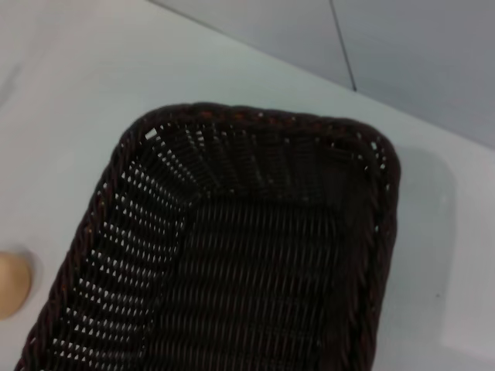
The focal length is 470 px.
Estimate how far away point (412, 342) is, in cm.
33.9
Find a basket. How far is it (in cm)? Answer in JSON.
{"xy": [233, 243], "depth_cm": 40.3}
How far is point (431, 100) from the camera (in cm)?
36.4
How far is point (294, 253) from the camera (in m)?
0.382
